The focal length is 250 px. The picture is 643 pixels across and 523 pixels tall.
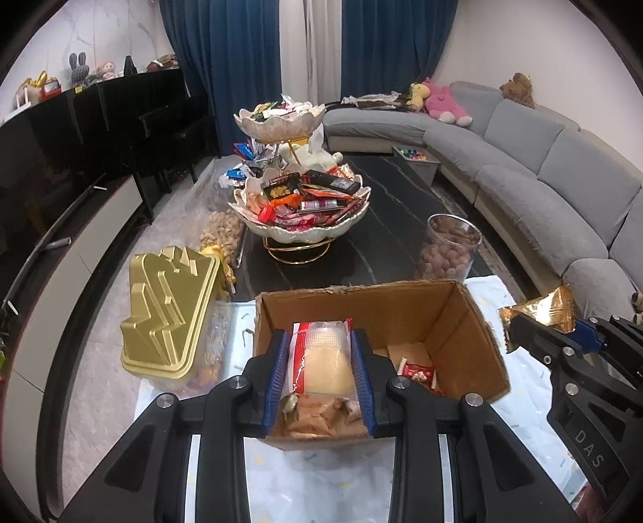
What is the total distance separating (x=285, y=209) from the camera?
45.5cm

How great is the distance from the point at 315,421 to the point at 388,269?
1.094 ft

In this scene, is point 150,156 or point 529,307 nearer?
point 529,307

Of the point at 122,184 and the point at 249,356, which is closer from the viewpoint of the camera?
the point at 249,356

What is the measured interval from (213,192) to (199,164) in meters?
2.00

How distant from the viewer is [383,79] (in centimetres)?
188.2

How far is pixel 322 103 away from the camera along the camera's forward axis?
205.9 cm

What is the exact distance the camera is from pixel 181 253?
12.69 inches

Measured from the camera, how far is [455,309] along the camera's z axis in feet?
0.89

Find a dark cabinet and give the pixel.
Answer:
(80, 133)

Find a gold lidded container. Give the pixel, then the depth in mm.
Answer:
[168,309], 260 mm

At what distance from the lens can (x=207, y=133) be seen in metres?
1.89

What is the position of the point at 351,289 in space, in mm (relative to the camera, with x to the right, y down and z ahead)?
(34, 17, 257)

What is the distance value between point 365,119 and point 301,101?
32.74 inches

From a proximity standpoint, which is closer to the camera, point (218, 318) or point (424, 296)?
point (424, 296)

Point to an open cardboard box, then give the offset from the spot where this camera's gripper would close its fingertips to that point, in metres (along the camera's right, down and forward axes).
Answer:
[458, 322], offset (0.171, 0.025, 0.133)

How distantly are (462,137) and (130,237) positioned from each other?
233.2cm

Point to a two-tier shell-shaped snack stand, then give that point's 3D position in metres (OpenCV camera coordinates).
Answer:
(299, 200), at (-0.036, -0.136, 0.450)

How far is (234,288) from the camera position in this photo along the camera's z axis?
466 mm

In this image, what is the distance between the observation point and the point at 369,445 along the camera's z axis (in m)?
0.26

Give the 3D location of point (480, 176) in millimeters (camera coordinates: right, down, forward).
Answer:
(835, -501, 1010)

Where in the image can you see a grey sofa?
(542,169)
